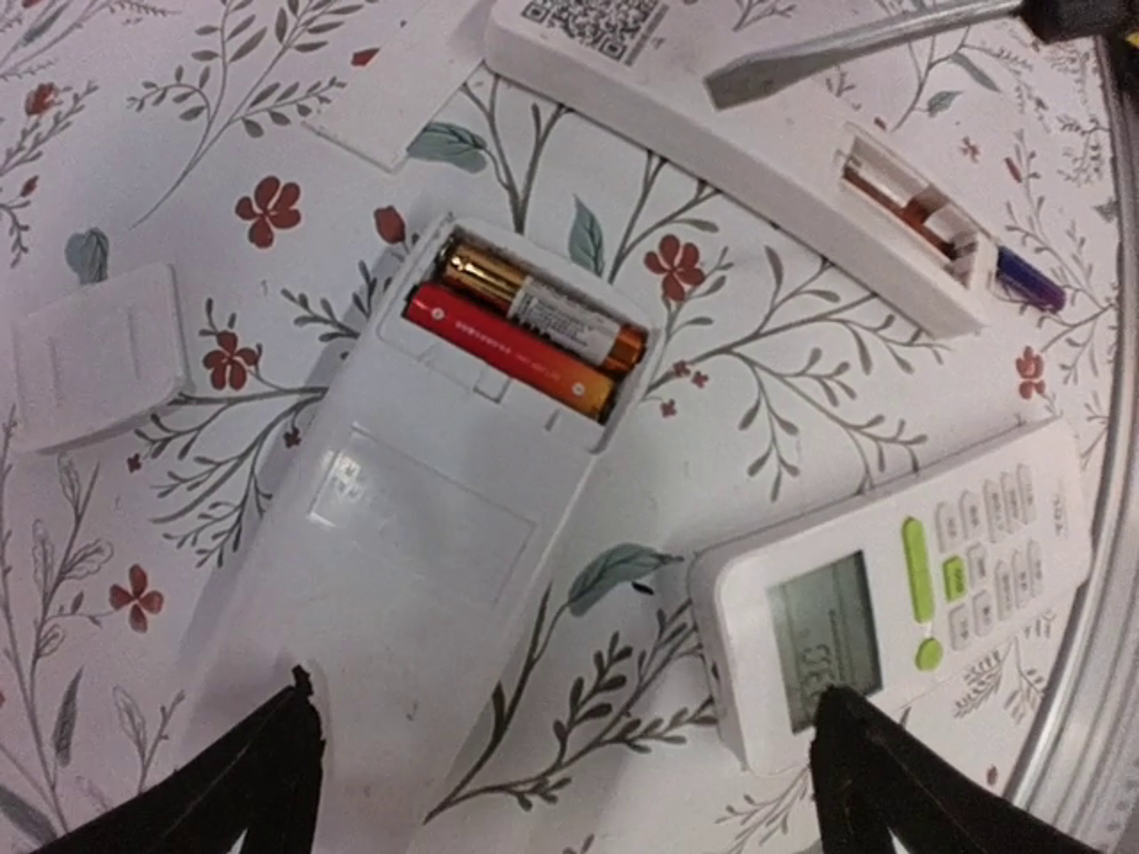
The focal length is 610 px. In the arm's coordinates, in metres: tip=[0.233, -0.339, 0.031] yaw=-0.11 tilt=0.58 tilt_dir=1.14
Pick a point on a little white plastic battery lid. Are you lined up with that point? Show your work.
Little white plastic battery lid: pixel (100, 356)
Going straight down, the gripper lands at: (539, 672)
Error right in the image ≈ -0.102 m
Error up in the image ≈ 0.068 m
Image right, in the arm's axes = (cos(yaw), sin(yaw)) = (cos(-0.11), sin(-0.11)) = (0.994, -0.110)
Image up, in the arm's axes = (-sin(yaw), cos(yaw)) = (0.110, 0.994)
Move = error right × image right + error up × image up = -0.102 × (0.994, -0.110) + 0.068 × (0.110, 0.994) = (-0.094, 0.079) m
New position = tip + move = (0.233, -0.339) + (-0.094, 0.079) = (0.139, -0.260) m
Distance to move = √((-0.094)² + 0.079²) = 0.123 m
Lined up (within 0.02 m)? 0.123 ≥ 0.02, so no
